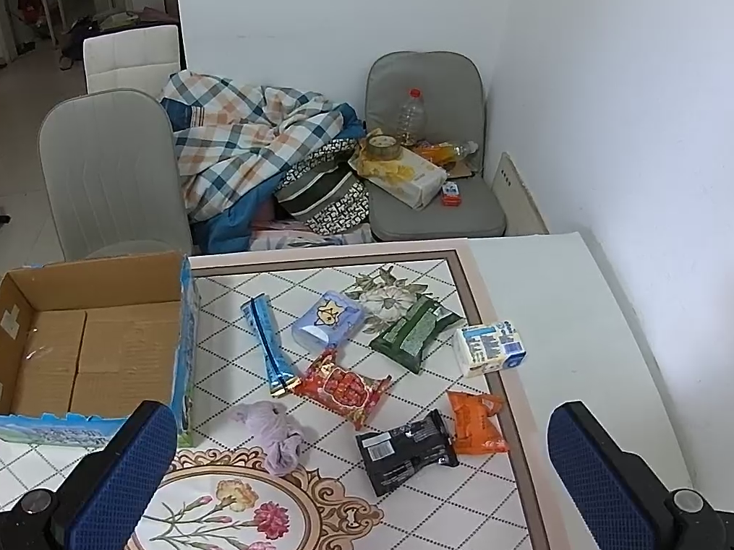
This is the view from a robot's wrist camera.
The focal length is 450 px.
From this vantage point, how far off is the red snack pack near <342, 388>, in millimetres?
589 millimetres
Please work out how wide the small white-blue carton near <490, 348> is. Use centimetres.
6.9 centimetres
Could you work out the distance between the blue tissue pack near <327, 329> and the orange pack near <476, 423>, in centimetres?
25.0 centimetres
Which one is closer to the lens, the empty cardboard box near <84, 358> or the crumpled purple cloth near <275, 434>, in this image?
the crumpled purple cloth
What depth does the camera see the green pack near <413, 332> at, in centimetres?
64.1 centimetres
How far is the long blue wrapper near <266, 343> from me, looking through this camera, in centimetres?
61.9 centimetres
